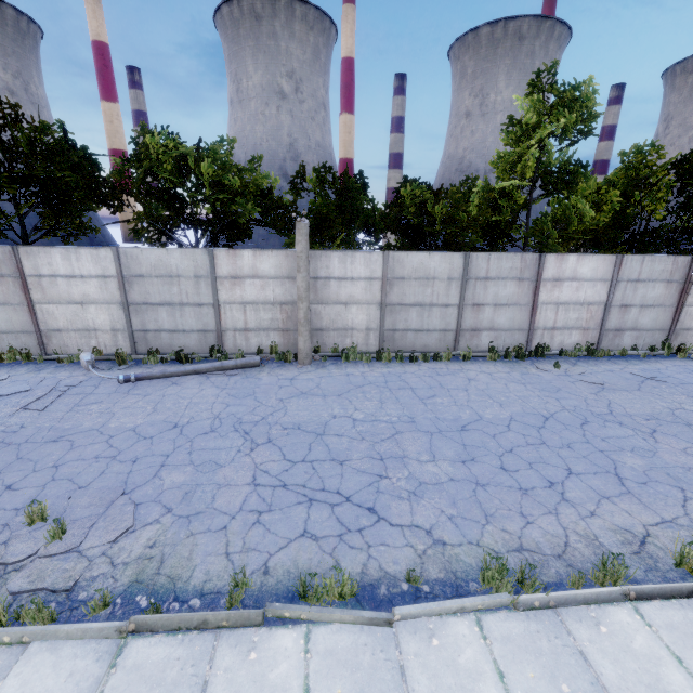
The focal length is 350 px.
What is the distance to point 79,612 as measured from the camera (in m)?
4.10

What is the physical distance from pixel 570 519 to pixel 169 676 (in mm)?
5822

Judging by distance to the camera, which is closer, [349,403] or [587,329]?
[349,403]

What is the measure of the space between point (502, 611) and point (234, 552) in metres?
3.56

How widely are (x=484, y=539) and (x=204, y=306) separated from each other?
10.7 meters

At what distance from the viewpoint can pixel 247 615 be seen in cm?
397

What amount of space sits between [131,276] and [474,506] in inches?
476

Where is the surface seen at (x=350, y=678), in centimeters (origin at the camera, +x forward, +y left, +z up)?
(354, -4, -339)

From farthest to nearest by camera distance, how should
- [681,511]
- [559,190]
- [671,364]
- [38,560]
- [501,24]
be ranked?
[501,24] > [559,190] > [671,364] > [681,511] > [38,560]

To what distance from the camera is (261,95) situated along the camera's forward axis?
66.4 meters

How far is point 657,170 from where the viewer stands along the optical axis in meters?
18.7

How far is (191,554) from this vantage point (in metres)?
4.86

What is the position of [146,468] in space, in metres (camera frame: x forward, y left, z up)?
(6.60, 3.80, -2.32)

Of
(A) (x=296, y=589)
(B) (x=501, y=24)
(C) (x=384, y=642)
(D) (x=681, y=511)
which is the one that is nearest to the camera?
(C) (x=384, y=642)

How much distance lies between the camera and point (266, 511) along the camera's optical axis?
18.5 feet

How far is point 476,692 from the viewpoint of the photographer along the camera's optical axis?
3451 millimetres

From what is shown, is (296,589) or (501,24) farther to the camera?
(501,24)

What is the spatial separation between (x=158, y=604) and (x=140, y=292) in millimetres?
10347

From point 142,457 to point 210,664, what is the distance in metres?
4.35

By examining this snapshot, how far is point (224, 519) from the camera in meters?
5.46

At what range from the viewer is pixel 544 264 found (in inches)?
498

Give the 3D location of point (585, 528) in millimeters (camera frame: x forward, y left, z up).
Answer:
(5410, -3728, -2849)
